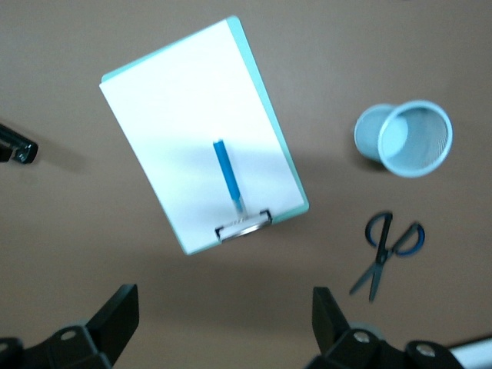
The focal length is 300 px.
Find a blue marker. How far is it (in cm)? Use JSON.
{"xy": [221, 151], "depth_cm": 44.9}
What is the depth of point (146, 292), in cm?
52.5
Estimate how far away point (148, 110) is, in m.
0.450
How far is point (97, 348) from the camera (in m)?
0.109
